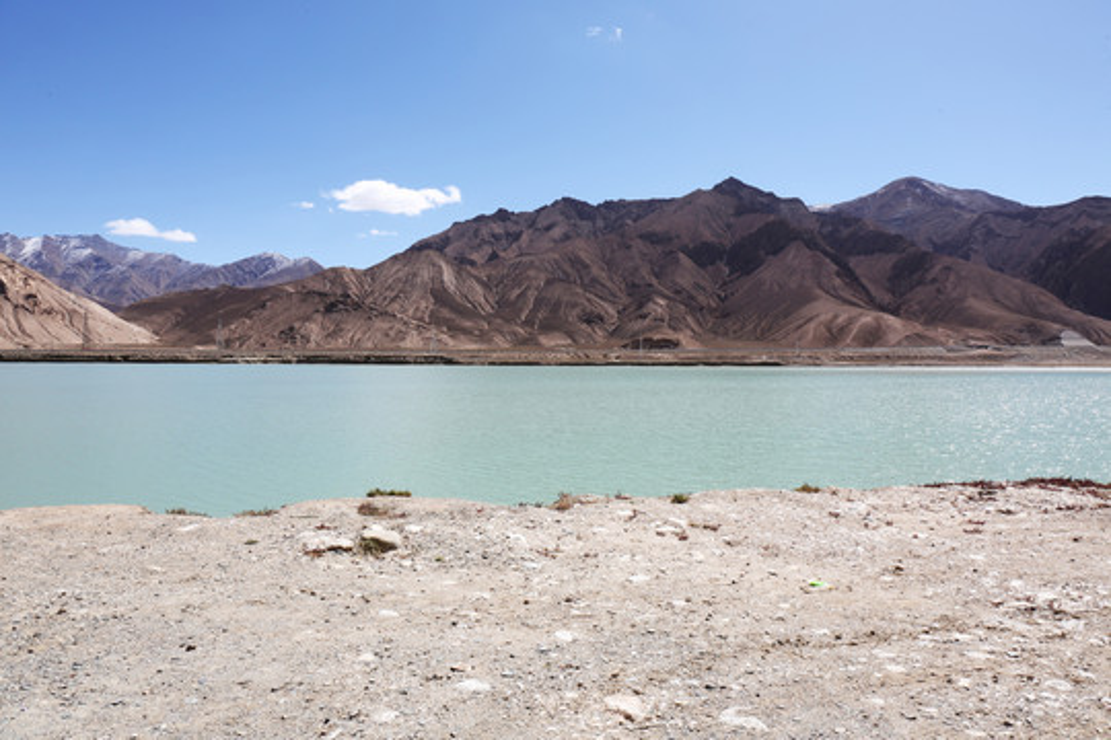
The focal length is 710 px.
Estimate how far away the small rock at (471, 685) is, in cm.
638.7
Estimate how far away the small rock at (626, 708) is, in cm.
595.7
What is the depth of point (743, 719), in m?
5.688
